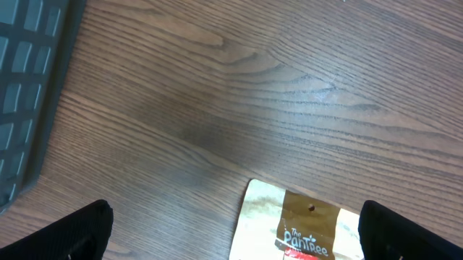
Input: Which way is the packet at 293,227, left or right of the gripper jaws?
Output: From what I can see, right.
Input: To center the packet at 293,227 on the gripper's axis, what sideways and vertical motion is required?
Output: You'd move 74 mm right and 156 mm down.
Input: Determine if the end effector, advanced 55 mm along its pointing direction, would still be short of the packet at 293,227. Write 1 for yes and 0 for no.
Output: 1
